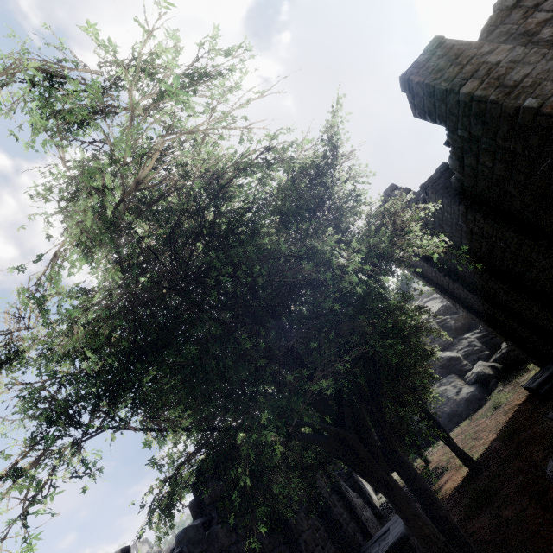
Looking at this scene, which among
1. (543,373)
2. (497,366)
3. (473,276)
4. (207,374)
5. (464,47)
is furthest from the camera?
(497,366)

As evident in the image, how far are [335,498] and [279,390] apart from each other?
43.7 feet

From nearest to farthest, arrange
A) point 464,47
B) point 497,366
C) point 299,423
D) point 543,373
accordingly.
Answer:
1. point 299,423
2. point 464,47
3. point 543,373
4. point 497,366

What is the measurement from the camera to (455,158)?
29.2 feet

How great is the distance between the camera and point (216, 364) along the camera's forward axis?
4.19 meters

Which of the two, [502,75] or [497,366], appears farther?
[497,366]

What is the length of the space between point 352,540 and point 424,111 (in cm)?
1623

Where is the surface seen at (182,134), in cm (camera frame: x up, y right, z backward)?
(96, -63, -187)

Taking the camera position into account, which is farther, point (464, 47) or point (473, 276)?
point (473, 276)

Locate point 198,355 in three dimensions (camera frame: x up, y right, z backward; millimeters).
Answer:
(-1140, -1128, -3988)

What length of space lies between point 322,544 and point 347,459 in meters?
6.28

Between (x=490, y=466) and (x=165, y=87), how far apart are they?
1877cm

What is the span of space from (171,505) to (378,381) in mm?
6143

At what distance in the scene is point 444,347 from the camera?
3206 centimetres

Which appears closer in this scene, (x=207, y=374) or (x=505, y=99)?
(x=207, y=374)

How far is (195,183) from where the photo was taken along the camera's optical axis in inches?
111

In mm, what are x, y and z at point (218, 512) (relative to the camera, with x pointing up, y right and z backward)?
(-5035, -1243, -5891)

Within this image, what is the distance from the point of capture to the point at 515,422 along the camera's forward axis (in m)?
15.2

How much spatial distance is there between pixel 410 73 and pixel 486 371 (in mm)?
28528

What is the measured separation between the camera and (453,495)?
1336 centimetres

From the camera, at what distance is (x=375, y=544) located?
10.9 metres

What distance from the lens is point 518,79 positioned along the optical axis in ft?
18.9

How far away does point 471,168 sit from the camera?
8773mm
